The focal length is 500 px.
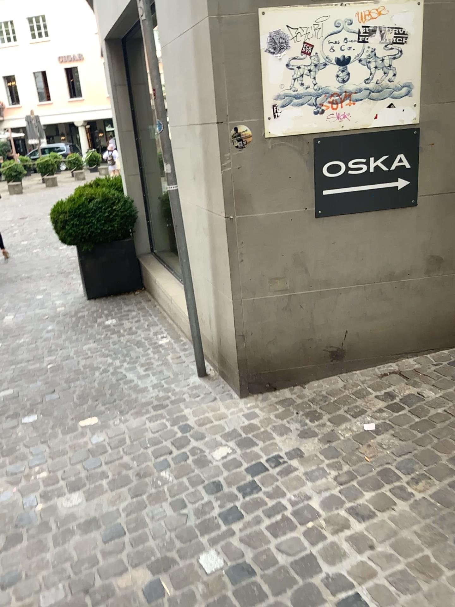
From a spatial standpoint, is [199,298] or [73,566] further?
[199,298]

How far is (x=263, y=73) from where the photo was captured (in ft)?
7.97

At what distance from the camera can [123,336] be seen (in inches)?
168

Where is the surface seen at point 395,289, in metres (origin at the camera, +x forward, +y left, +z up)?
(2.89, -0.97, 0.04)

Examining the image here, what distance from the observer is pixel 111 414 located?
3.00m

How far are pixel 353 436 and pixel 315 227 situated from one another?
3.57 ft

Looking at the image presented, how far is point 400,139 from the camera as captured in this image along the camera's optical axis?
2611 millimetres

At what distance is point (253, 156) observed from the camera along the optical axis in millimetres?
2549

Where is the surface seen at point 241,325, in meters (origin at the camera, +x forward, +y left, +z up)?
(2.84, -0.09, -0.16)

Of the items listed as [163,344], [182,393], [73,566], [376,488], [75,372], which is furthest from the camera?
[163,344]

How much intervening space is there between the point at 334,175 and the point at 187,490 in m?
1.71

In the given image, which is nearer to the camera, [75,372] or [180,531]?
[180,531]

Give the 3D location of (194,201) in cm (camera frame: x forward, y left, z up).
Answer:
(301, 19, 57)

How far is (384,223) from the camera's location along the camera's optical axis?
2.75m

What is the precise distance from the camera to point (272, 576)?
1.72 meters

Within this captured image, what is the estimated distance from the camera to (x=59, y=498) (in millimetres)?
2316

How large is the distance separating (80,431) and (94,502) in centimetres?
69

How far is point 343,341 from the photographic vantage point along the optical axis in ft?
9.67

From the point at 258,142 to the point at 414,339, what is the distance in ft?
4.87

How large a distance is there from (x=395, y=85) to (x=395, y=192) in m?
0.53

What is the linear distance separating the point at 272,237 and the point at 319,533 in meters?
1.46

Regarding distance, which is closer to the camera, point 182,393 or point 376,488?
point 376,488

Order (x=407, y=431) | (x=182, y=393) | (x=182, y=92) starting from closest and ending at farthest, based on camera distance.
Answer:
(x=407, y=431), (x=182, y=92), (x=182, y=393)
